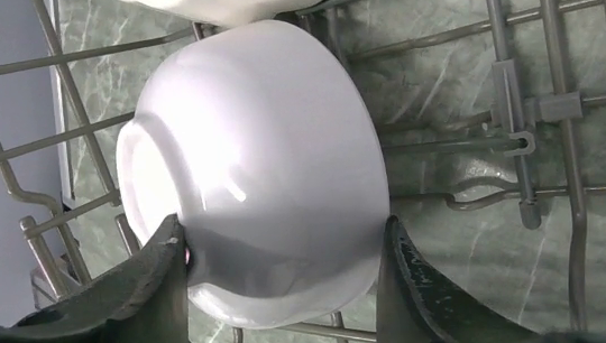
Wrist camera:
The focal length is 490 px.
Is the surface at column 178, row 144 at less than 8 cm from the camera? no
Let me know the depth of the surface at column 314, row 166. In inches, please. 4.9 in
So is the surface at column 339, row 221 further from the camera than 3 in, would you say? yes
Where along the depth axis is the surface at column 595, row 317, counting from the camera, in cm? 16.8 cm
